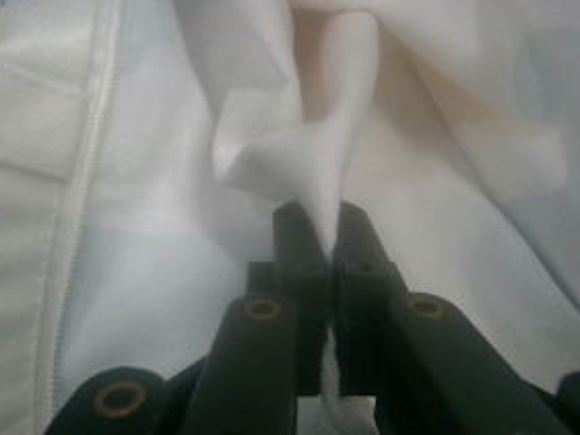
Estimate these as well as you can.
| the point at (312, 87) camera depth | 13 centimeters |
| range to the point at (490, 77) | 15 centimeters |
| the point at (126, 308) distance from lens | 13 centimeters |
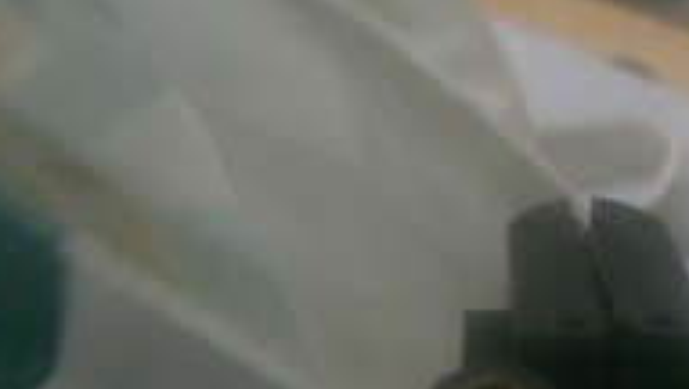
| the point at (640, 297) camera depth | 8 centimeters |
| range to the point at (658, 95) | 45 centimeters |
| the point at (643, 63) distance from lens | 51 centimeters |
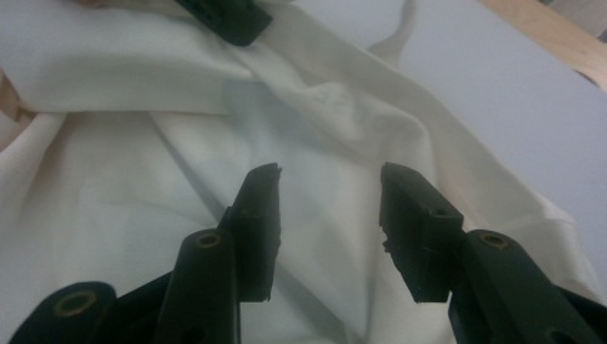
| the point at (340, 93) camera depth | 13 centimeters |
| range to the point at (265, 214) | 8 centimeters |
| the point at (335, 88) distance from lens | 13 centimeters |
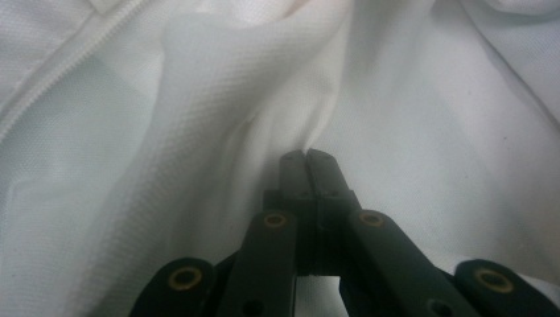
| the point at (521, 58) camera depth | 13 centimeters |
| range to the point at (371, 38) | 13 centimeters |
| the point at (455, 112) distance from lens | 13 centimeters |
